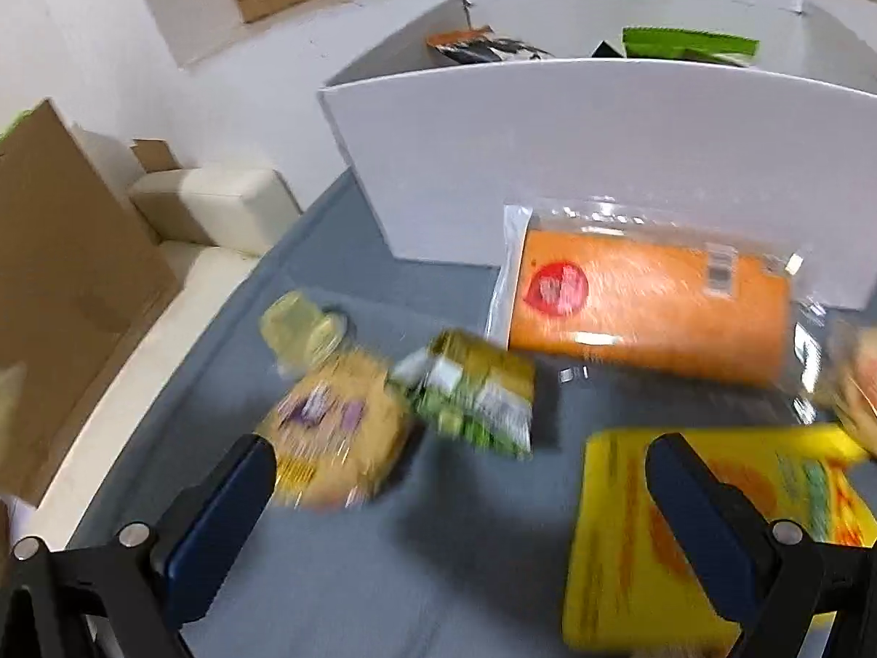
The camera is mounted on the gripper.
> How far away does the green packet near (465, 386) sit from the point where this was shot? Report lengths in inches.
6.5 in
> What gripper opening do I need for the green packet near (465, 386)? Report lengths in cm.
5.5 cm
